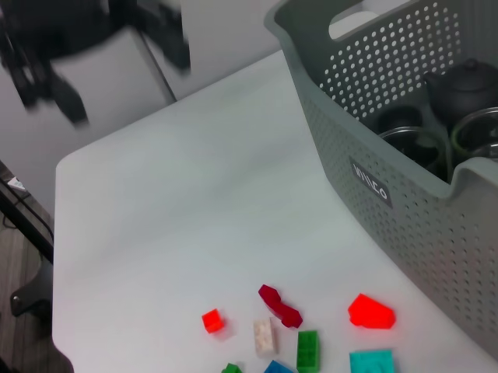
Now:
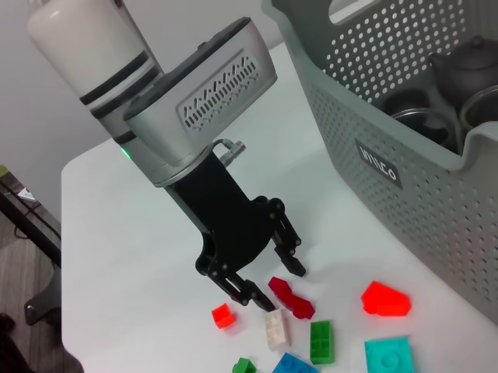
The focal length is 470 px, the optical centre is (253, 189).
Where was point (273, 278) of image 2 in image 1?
[263, 286]
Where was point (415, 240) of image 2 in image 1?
[403, 257]
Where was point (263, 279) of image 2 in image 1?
[253, 287]
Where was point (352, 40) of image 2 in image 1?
[350, 56]
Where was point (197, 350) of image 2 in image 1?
[186, 354]
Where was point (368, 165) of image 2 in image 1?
[360, 182]
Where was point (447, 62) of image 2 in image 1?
[441, 82]
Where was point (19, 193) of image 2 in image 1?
[9, 182]
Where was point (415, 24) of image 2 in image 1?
[412, 43]
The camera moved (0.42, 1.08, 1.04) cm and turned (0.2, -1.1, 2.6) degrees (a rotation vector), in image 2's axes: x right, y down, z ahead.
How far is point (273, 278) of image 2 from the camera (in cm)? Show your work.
In image 1: (263, 286)
Lens distortion: small
Corrected for the turn = (263, 286) rotated by (-0.2, 1.1, -2.6) degrees = (276, 287)
Parallax in y = 287 - 278 = 9 px, too small to triangulate
Depth by eye ≈ 42.1 cm
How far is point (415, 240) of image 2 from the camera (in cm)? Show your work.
In image 1: (403, 257)
Lens distortion: small
Corrected for the turn = (403, 257) rotated by (-0.2, 1.1, -2.6) degrees = (416, 252)
Parallax in y = 252 - 240 = 12 px
Pixels from centre = 252 - 189 = 63 px
Depth = (focal length · move down - pixels from centre · move ahead) / parallax = (470 · 1.08 - 63 · 1.04) / 12 = (507.6 - 65.52) / 12 = 442.08 / 12 = 36.8 cm
